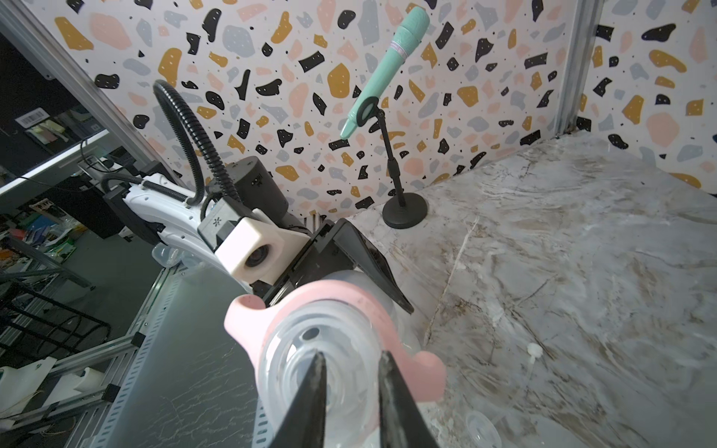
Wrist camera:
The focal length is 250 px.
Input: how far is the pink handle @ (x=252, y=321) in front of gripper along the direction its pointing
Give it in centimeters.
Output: Approx. 3.1 cm.
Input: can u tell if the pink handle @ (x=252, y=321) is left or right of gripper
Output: Left.
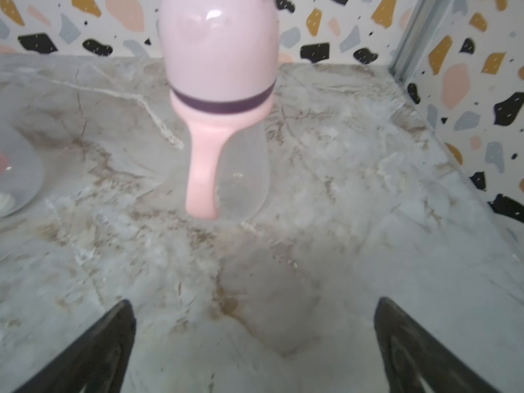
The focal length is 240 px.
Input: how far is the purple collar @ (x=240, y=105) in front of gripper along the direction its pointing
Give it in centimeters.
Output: Approx. 7.7 cm.
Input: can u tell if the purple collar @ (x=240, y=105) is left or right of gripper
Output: Left.
